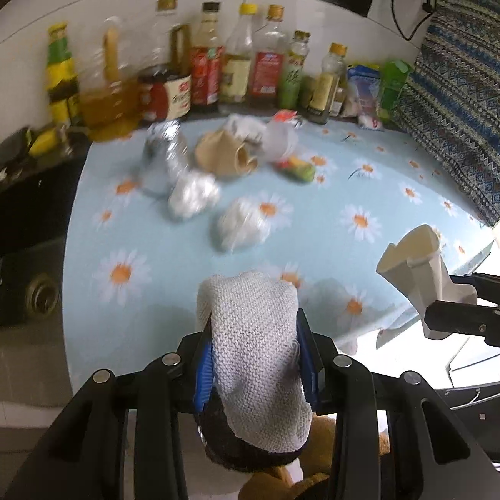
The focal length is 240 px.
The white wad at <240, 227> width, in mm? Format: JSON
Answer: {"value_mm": 49}
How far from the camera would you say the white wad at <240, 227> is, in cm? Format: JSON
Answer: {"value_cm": 22.4}
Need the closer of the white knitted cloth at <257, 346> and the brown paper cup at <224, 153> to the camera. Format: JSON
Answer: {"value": "white knitted cloth"}
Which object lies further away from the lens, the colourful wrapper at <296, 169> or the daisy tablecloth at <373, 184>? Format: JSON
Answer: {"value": "daisy tablecloth"}
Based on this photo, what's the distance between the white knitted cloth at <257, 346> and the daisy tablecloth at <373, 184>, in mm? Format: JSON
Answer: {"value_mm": 375}
